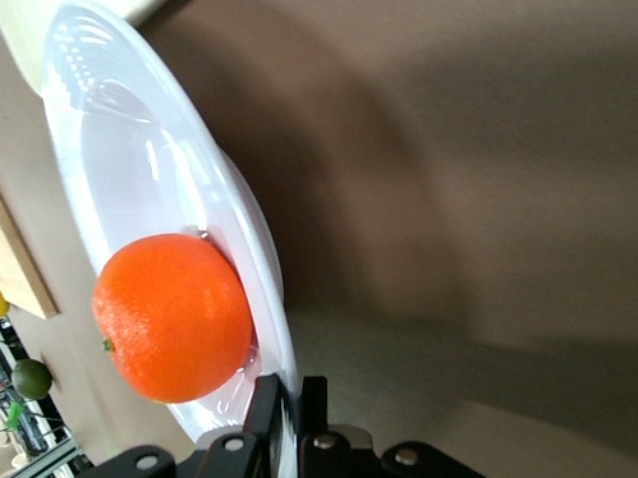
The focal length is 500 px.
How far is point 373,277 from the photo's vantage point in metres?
0.174

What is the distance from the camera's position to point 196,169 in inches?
6.66

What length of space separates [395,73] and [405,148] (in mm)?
21

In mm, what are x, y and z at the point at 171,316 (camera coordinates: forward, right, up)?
(176, -52, -27)

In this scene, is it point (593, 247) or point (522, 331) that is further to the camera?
point (522, 331)

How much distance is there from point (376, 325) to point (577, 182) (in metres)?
0.093

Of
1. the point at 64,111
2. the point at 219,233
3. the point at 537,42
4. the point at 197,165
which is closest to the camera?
the point at 537,42

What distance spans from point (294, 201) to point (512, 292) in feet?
0.283

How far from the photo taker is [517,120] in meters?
0.116

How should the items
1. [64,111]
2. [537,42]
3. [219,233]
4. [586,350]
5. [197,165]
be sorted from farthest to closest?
[64,111]
[219,233]
[197,165]
[586,350]
[537,42]

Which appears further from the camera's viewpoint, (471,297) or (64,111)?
(64,111)

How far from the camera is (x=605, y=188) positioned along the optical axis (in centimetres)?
10.8

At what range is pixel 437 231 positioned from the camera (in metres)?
0.146

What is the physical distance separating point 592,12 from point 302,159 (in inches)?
3.99

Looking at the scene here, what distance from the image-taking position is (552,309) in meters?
0.130

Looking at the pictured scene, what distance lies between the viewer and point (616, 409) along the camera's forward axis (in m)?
0.128

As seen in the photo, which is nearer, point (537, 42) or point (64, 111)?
point (537, 42)

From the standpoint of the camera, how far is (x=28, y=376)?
0.977 meters

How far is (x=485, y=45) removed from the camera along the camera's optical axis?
113 mm

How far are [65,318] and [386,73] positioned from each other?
2.021 feet

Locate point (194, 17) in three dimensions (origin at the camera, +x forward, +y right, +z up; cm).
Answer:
(18.6, -4.7, 8.5)

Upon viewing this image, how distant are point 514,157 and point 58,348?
82.7 centimetres

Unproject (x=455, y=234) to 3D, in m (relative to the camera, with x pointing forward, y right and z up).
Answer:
(0.142, 0.039, 0.001)
